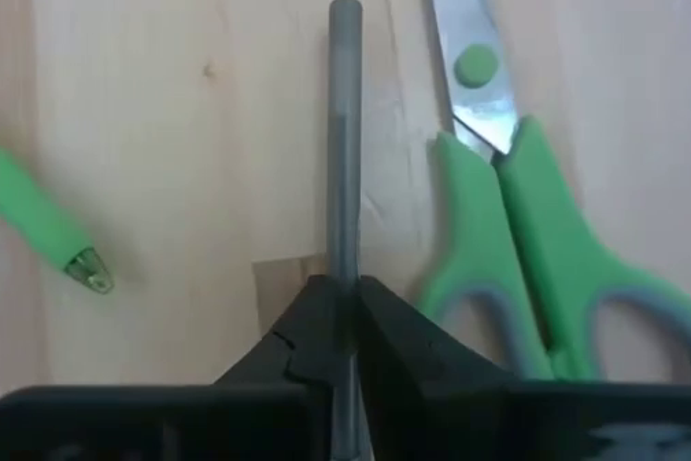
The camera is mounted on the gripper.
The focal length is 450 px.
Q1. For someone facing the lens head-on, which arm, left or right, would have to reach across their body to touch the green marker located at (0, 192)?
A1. left

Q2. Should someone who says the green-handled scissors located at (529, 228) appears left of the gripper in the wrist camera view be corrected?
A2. yes

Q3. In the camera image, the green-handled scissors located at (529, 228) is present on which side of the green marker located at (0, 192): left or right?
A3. right

